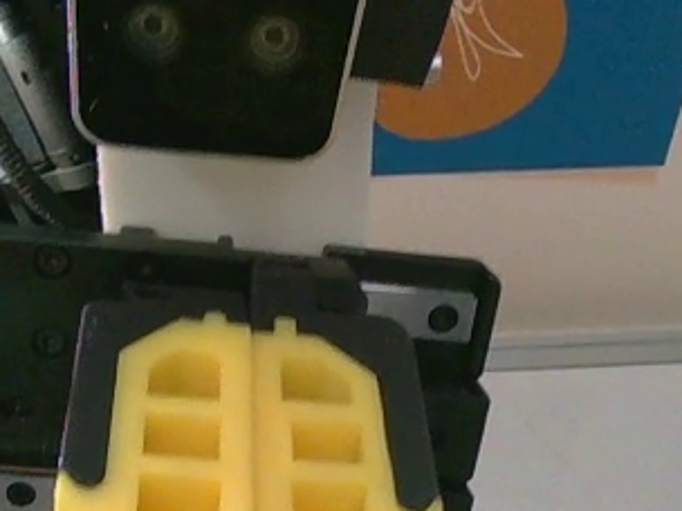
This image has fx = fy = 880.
Would you say pixel column 194, row 263 or pixel column 140, row 388 is farther from the camera?
=> Pixel column 194, row 263
Would you say pixel column 238, row 236 or pixel column 593, row 337 is farther from the camera?
=> Pixel column 593, row 337
Would you say pixel column 346, row 23 or pixel column 611, row 158 is farther from the camera?
=> Pixel column 611, row 158
